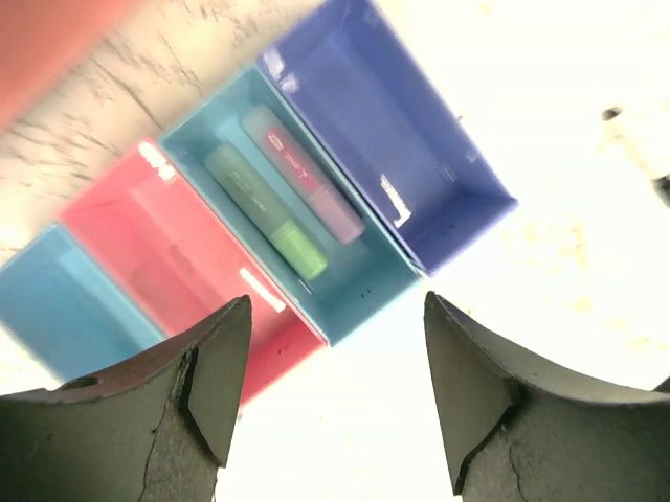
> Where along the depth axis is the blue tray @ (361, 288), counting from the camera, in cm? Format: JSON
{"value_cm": 31.4}
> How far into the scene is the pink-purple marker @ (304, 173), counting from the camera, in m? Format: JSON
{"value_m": 0.297}
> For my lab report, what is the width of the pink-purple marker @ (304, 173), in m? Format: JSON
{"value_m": 0.024}
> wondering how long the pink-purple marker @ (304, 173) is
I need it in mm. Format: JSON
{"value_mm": 117}
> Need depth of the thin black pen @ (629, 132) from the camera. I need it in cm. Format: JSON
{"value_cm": 33.4}
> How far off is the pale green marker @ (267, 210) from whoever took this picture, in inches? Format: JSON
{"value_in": 11.8}
